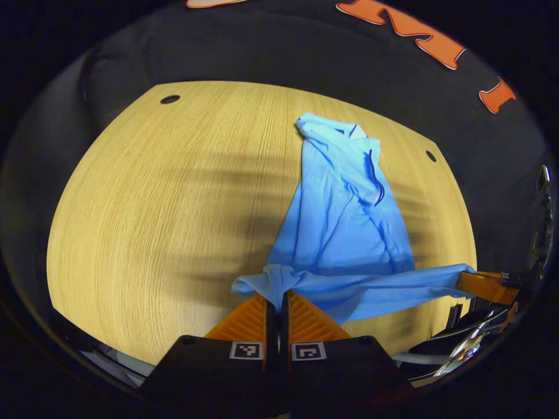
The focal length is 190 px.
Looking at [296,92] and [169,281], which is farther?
[296,92]

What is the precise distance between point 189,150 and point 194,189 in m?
0.09

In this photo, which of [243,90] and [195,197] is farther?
[243,90]

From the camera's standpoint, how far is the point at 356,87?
0.39 meters

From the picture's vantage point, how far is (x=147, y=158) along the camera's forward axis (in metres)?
0.23

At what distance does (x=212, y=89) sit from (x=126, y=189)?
34.8 cm

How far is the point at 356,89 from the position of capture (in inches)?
15.81

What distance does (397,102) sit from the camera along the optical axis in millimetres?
396

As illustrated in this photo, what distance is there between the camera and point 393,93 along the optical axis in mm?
369

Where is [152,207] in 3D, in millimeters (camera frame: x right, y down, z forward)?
(-163, -4, 201)

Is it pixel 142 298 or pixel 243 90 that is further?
pixel 243 90

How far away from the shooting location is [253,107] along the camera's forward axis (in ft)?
1.09

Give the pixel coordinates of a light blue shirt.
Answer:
(345, 209)

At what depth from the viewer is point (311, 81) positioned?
40.7 cm

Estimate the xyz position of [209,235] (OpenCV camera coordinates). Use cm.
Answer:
(-8.0, 3.3, 20.2)

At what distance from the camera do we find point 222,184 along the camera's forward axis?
23.6 centimetres

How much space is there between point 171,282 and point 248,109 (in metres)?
0.36

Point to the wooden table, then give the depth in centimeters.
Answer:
(156, 203), 20.4 centimeters

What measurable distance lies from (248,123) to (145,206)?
235 mm
